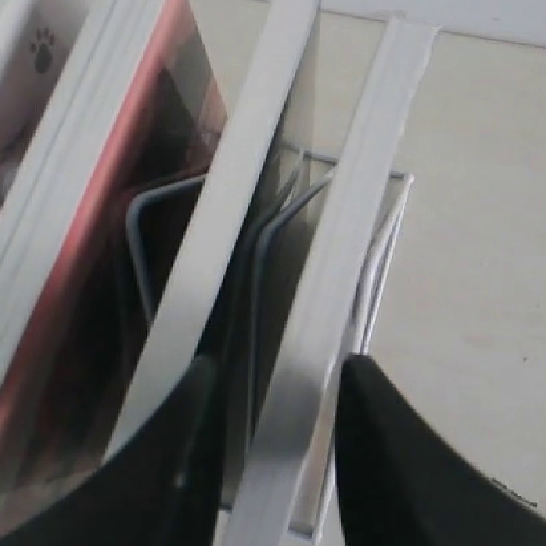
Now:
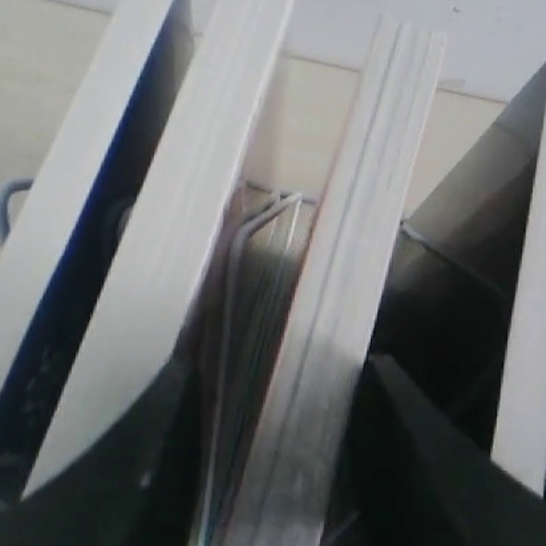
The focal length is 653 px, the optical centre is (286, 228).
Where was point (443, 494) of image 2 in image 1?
on the gripper
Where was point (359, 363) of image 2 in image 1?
[33, 289]
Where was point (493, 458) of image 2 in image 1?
on the gripper
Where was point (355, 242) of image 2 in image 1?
[50, 181]
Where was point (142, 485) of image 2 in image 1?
on the gripper
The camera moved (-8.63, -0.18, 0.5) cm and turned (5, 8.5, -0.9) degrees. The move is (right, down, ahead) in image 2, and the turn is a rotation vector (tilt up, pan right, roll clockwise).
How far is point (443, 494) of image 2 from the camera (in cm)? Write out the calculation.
Match in image 1: it moves with the camera, so can't triangulate
Depth by eye: about 8.1 cm
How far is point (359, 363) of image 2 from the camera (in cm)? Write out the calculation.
Match in image 1: (33, 289)
Lens distortion: small
Without the rotation = (33, 289) rotated by (-5, -8.5, 0.9) degrees = (-92, 349)
Shift in x = -92 - 359 = -451 px
Pixels from centre = -92 - 286 = -378 px
Depth = (focal length * move right - pixels from centre * move ahead) / shift = (653 * (-8.63) - (-378) * 0.5) / (-451) = (-5635.39 - (-189)) / (-451) = -5446.39 / (-451) = 12.1 cm
